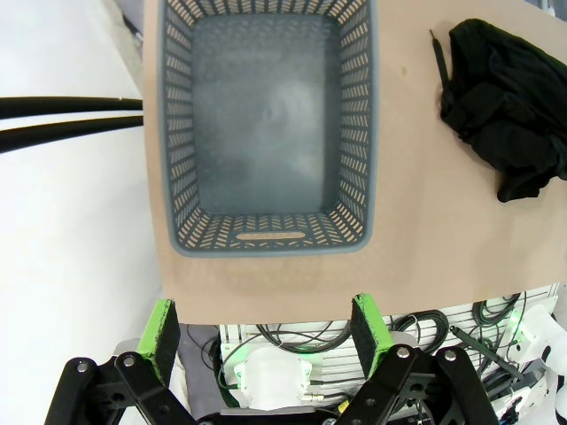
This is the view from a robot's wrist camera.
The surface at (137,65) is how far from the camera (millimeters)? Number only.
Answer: 1194
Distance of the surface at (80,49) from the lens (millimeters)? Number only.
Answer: 821
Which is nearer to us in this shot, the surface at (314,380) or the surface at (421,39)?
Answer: surface at (421,39)
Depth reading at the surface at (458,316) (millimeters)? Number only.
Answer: 735
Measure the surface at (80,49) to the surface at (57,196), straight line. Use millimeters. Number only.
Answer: 612
